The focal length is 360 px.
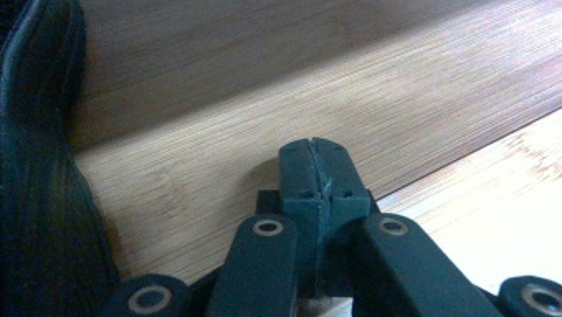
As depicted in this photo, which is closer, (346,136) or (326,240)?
(326,240)

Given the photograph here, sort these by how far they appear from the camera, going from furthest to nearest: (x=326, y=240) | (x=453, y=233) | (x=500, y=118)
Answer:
(x=500, y=118), (x=453, y=233), (x=326, y=240)

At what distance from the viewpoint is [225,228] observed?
0.364 feet

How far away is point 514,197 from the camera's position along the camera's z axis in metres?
0.118

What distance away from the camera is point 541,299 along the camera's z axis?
5.6 centimetres

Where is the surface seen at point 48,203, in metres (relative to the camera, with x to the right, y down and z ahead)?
(-0.065, 0.013, 0.099)

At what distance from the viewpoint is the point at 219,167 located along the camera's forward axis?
12.2 cm

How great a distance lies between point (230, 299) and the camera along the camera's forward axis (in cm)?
5.3

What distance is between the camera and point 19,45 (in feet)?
0.369

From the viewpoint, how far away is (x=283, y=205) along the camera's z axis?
0.077 m

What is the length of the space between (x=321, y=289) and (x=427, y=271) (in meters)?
0.030

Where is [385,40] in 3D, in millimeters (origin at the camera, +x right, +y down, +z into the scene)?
(44, -50, 152)

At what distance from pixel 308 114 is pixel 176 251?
0.066 meters

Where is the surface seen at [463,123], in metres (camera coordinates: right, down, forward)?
(0.067, -0.013, 0.131)

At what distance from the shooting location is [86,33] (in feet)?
0.507

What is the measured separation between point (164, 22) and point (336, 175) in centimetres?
11.9

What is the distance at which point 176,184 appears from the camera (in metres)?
0.118

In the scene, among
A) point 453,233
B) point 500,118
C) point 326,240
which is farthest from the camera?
point 500,118

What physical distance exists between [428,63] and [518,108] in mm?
37

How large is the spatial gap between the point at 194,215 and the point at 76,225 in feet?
0.110

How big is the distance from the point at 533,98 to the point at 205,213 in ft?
0.423

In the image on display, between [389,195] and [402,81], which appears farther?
[402,81]
